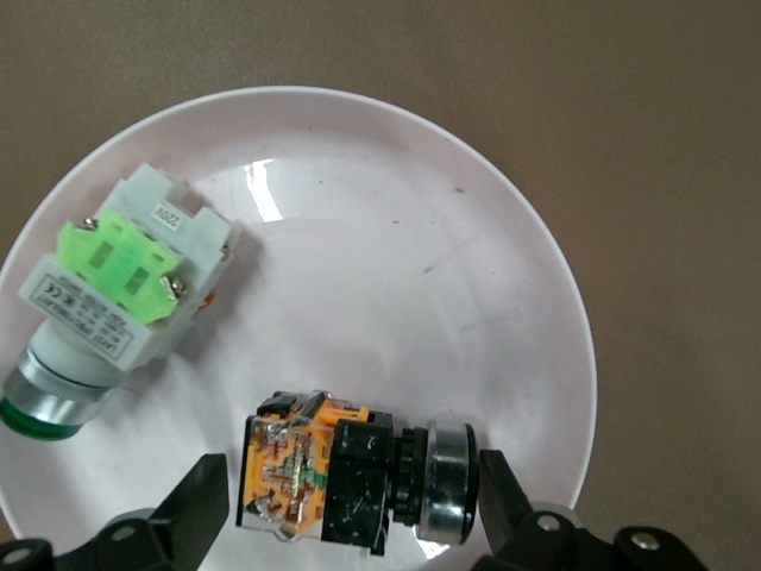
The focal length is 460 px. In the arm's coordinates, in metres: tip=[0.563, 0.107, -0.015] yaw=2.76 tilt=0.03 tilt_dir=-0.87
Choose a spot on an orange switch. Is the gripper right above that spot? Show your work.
Orange switch: pixel (358, 472)
Going straight down, the gripper lands at: (355, 464)
Offset right in the picture ~ 0.004 m
Offset up in the picture ~ 0.014 m
Picture right, in the arm's axes = (cos(yaw), sin(yaw)) = (cos(2.76), sin(2.76)) = (-0.928, 0.372)
Picture up, in the arm's axes = (-sin(yaw), cos(yaw)) = (-0.372, -0.928)
Move = offset right * picture right + offset up * picture up = 0.004 * (-0.928, 0.372) + 0.014 * (-0.372, -0.928) = (-0.009, -0.012) m
Goal = tip + move = (0.563, 0.107) + (-0.009, -0.012) = (0.554, 0.095) m
Distance to move = sqrt((-0.009)**2 + (-0.012)**2) = 0.015 m
Lined up (within 0.02 m)? 0.015 < 0.02, so yes
